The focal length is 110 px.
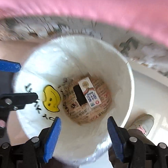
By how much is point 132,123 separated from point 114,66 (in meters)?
0.318

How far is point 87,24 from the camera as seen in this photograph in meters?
0.154

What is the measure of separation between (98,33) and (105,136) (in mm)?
176

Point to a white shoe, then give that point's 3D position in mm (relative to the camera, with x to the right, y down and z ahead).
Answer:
(143, 122), at (246, 152, 362)

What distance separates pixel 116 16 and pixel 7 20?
0.215m

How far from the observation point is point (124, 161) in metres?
0.056

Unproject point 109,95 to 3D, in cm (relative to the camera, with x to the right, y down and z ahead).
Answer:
(10.1, 4.4, 41.6)

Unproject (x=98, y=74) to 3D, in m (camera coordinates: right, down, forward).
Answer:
(0.051, -0.036, 0.380)

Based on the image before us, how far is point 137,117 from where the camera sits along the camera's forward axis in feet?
1.352

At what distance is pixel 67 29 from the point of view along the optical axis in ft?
0.644

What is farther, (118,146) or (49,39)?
(49,39)

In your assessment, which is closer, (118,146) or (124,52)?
(118,146)

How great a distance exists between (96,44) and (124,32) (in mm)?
75

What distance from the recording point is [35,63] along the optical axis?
0.226 m

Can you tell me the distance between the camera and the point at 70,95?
0.451 metres

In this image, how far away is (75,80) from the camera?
0.440m

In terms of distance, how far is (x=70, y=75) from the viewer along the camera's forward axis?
379 millimetres

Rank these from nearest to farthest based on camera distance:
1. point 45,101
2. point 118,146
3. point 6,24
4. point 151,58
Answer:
point 118,146 → point 151,58 → point 6,24 → point 45,101
